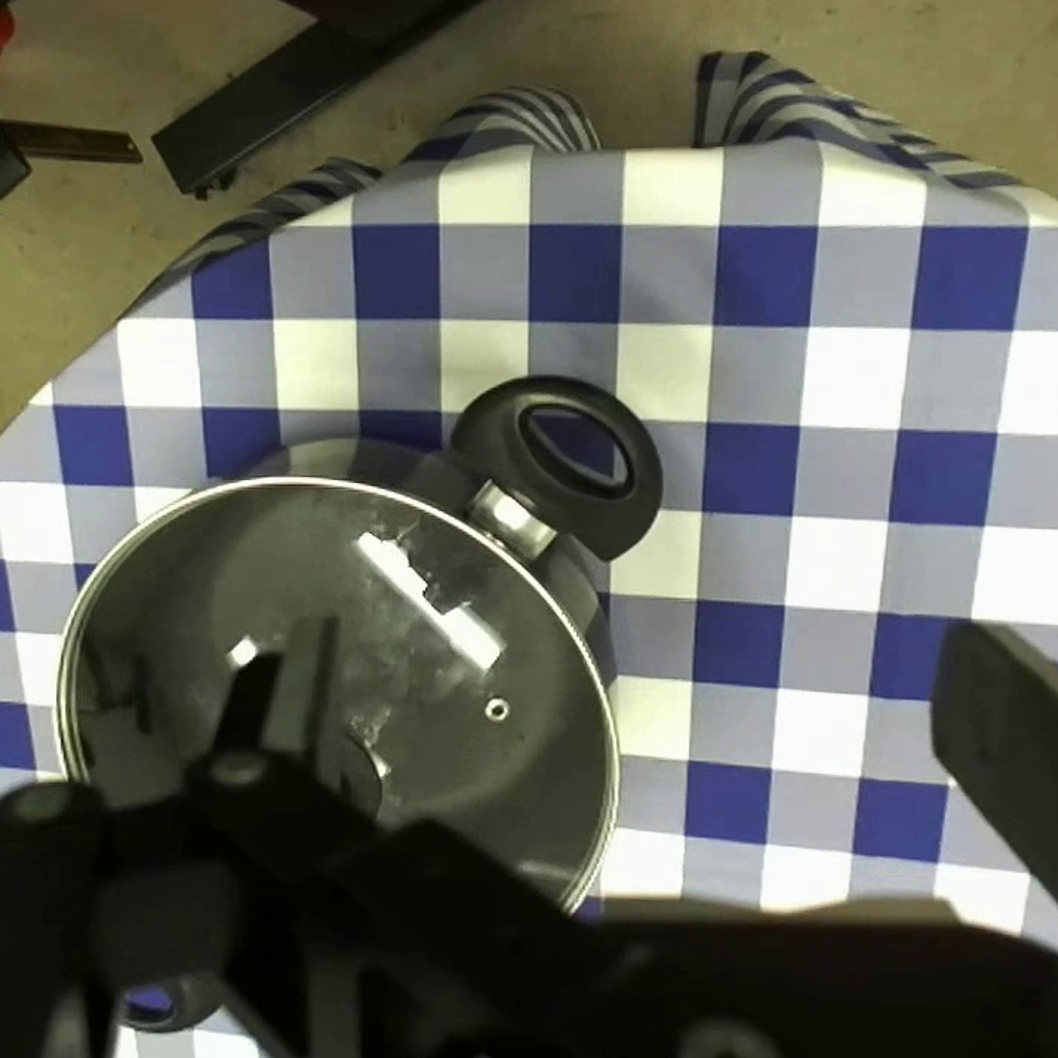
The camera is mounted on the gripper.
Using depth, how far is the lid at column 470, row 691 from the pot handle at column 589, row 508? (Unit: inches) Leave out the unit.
7.2
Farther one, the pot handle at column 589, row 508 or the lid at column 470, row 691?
lid
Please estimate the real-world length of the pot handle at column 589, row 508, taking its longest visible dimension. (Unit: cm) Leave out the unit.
7.7
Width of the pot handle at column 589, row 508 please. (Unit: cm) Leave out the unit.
5.3
